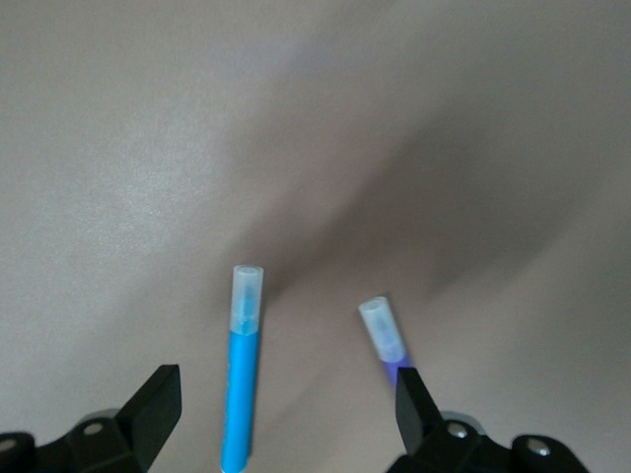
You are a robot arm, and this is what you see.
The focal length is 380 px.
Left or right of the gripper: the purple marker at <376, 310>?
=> right
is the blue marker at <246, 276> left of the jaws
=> yes
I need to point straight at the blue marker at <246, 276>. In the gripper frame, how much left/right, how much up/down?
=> 2.7 centimetres to the left / 3.4 centimetres up
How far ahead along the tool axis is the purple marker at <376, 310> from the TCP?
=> roughly 5.1 centimetres
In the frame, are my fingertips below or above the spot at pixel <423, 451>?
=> above
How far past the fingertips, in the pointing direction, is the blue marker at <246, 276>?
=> roughly 4.7 centimetres
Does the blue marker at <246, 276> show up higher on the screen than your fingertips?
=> yes
